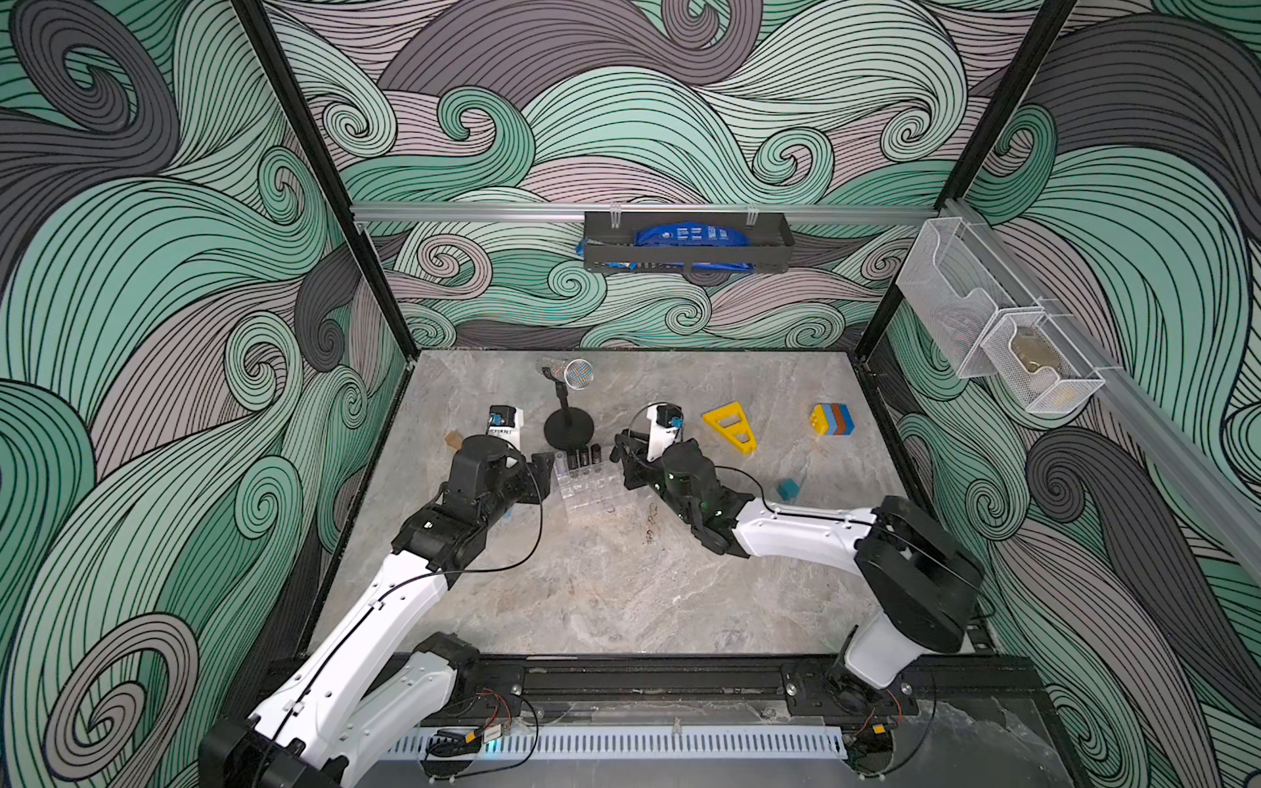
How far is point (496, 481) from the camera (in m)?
0.589
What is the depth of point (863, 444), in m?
1.055
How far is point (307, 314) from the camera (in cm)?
86.8
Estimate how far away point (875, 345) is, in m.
1.234
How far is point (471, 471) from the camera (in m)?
0.555
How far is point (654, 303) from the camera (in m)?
1.182
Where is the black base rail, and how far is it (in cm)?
(497, 682), 73.6 cm
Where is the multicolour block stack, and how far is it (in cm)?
(824, 418), 106.5 cm
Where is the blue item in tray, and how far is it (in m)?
(679, 234), 0.945 m
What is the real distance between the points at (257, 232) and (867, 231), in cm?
113.7
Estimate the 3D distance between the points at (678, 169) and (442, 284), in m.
0.598
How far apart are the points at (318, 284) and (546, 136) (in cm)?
51.0
